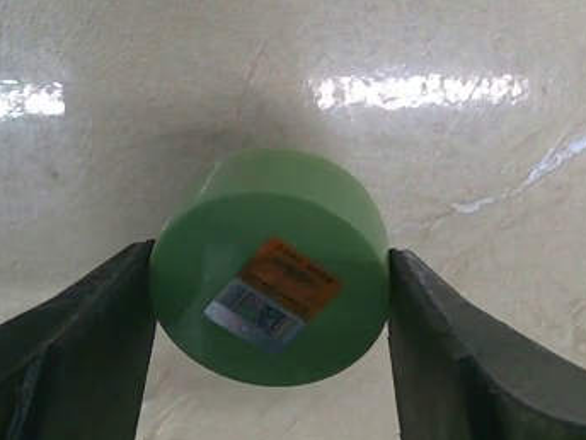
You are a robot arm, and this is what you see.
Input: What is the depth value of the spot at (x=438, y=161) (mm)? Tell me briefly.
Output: Around 181 mm.
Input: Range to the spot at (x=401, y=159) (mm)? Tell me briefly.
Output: 179 mm from the camera.
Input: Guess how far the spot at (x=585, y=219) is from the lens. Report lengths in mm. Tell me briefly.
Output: It's about 198 mm away.
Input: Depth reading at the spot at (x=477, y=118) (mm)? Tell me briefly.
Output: About 178 mm from the camera.
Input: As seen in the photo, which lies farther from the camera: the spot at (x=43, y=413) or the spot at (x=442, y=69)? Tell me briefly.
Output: The spot at (x=442, y=69) is the more distant one.
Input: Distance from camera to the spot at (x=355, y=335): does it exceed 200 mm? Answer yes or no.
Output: no
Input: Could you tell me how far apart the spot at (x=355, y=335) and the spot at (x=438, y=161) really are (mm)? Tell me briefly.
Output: About 65 mm, straight-line.
